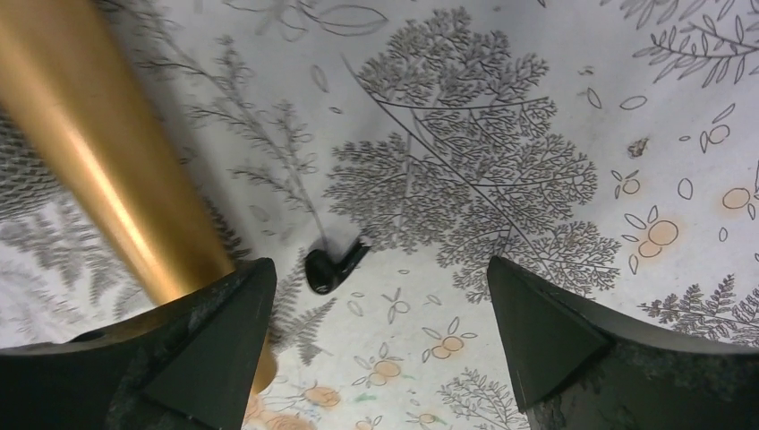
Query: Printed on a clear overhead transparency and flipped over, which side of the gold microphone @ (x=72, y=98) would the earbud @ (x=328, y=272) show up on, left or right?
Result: left
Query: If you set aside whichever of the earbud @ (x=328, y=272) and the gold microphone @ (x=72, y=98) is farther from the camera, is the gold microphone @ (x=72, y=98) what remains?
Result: yes
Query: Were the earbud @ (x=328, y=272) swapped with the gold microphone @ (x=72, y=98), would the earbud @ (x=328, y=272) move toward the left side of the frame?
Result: yes
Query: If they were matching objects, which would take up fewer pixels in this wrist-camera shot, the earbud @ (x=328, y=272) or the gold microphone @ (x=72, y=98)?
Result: the earbud
